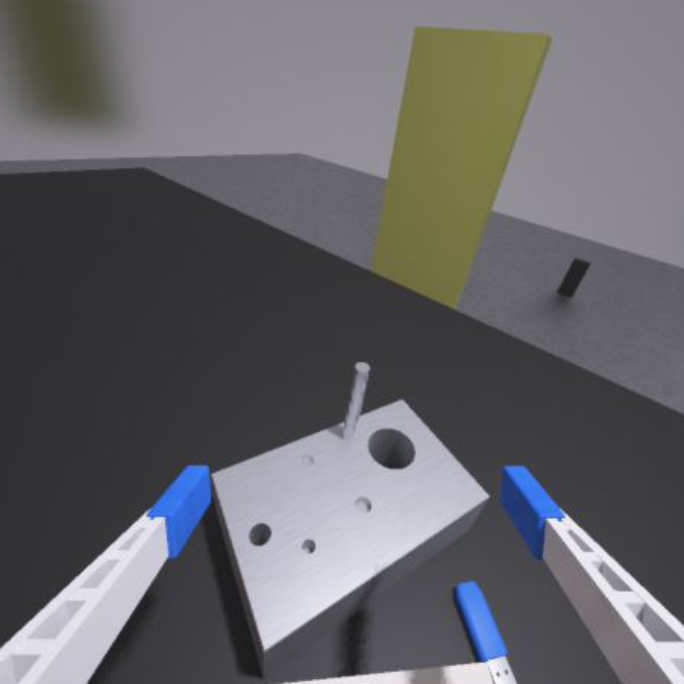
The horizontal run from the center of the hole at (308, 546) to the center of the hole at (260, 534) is 1.1 inches.
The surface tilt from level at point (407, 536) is 0°.
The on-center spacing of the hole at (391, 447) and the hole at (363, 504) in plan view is 1.9 inches.
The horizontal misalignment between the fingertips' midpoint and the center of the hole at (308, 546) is 0.9 inches.
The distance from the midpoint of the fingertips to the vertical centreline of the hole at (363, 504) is 1.9 inches.
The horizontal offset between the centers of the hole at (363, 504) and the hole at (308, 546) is 1.6 inches.
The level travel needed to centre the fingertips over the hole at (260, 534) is 1.8 inches.
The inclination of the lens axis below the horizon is 37°.
